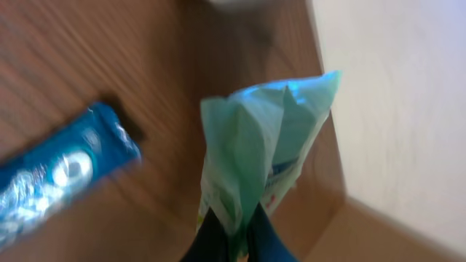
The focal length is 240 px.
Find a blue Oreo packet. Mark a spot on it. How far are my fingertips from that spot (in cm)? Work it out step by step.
Where the fingertips would meet: at (230, 216), depth ≈ 9.5 cm
Blue Oreo packet: at (91, 148), depth ≈ 18.4 cm
Ahead = object depth - fingertip depth = 18.4 - 9.5 = 8.9 cm
Right of the fingertips ≈ -10.9 cm
Down from the fingertips ≈ -2.1 cm
Straight-line distance = sqrt(ahead^2 + right^2 + down^2) = sqrt(8.9^2 + (-10.9)^2 + (-2.1)^2) = 14.2 cm
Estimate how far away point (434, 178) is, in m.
0.409
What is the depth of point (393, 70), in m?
0.310
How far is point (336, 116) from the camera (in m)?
0.475
